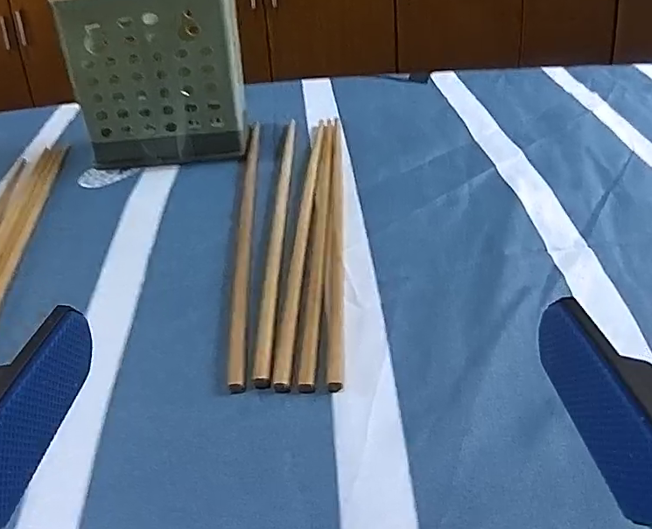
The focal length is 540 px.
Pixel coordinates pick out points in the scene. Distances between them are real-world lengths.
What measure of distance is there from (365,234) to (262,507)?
179 mm

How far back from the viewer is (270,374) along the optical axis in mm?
248

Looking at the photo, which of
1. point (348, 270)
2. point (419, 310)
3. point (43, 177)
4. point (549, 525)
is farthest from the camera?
point (43, 177)

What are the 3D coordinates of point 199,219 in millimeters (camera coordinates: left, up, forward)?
(82, 28, 345)

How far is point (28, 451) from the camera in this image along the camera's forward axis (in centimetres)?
8.3

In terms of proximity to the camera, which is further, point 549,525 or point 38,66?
point 38,66

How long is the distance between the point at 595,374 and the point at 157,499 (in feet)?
0.571

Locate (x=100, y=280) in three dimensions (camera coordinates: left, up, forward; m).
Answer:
(0.132, -0.013, 0.301)

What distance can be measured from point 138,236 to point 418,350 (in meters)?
0.189

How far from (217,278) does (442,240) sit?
13.2 centimetres

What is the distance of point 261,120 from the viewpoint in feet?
1.496

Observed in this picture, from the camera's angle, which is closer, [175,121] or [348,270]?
[348,270]

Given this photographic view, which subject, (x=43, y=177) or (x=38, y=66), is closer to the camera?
(x=43, y=177)

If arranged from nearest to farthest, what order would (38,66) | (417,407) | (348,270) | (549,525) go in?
(549,525) → (417,407) → (348,270) → (38,66)

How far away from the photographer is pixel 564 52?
5.117ft

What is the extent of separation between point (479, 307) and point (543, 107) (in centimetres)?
26.9

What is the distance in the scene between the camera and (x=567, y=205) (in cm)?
33.0

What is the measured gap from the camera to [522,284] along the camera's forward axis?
10.95 inches

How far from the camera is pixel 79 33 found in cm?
32.8

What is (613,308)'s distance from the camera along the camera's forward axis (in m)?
0.257

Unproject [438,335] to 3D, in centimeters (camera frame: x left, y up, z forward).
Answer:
(-5.4, -3.5, 25.8)

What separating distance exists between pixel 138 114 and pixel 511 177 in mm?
277

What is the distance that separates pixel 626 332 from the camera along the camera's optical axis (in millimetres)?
244
